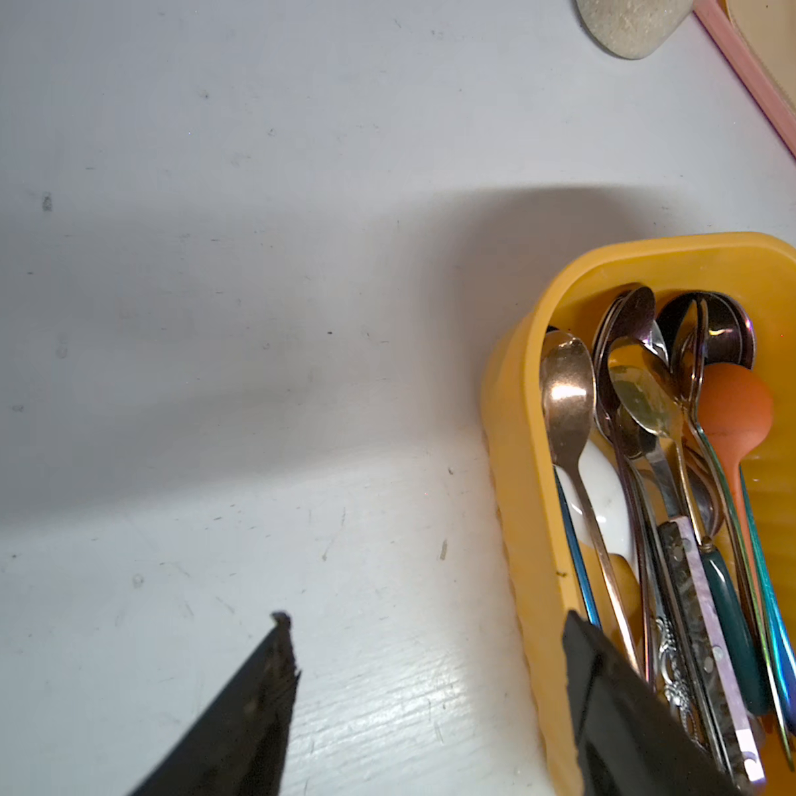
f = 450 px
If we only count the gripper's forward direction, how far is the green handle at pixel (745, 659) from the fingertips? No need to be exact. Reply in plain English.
3 inches more.
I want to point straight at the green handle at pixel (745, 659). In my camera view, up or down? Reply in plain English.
Move the hand down.
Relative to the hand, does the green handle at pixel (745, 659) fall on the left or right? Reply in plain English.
I'd say right.
